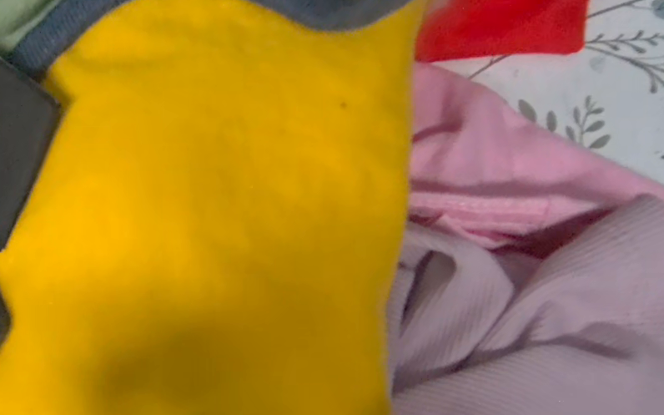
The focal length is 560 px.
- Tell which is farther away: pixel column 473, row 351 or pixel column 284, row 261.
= pixel column 473, row 351
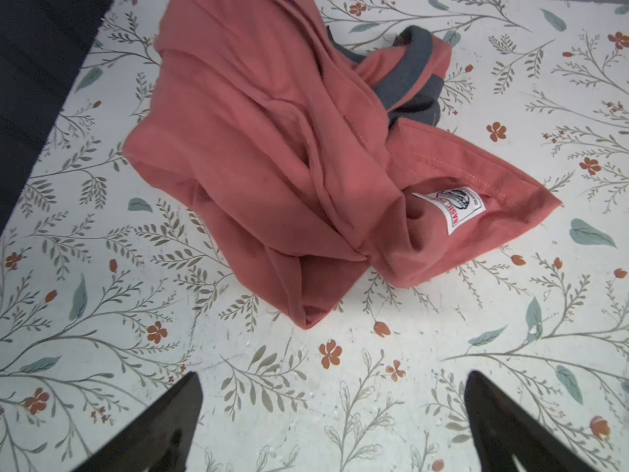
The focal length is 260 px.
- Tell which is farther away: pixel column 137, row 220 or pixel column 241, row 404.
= pixel column 137, row 220
